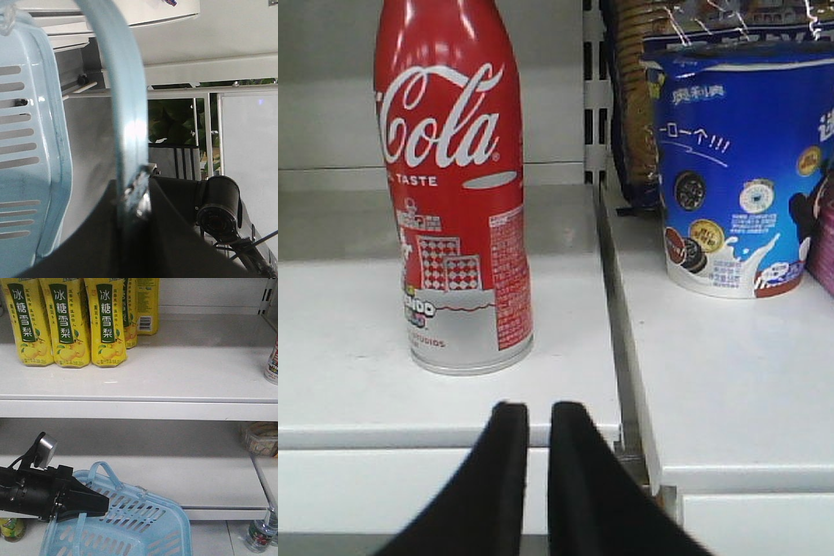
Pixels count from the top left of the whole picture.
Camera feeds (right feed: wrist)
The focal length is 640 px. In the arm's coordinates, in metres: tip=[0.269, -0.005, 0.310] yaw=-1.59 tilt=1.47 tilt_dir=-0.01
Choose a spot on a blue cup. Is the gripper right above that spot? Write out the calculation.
Blue cup: pixel (735, 168)
Going straight down, the gripper lands at: (541, 448)
Gap right in the image ~ 0.083 m
Gap up in the image ~ 0.174 m
Image right, in the arm's axes = (cos(yaw), sin(yaw)) = (cos(-1.59), sin(-1.59)) = (-0.019, -1.000)
Image up, in the arm's axes = (-sin(yaw), cos(yaw)) = (1.000, -0.019)
Move = gap right * image right + gap up * image up = 0.083 * (-0.019, -1.000) + 0.174 * (1.000, -0.019) = (0.172, -0.086) m
Target = tip + move = (0.269, -0.005) + (0.172, -0.086) = (0.441, -0.091) m
Length of the move = sqrt(0.172**2 + (-0.086)**2) = 0.192 m
Lined up (within 0.02 m)? 0.192 >= 0.02, so no
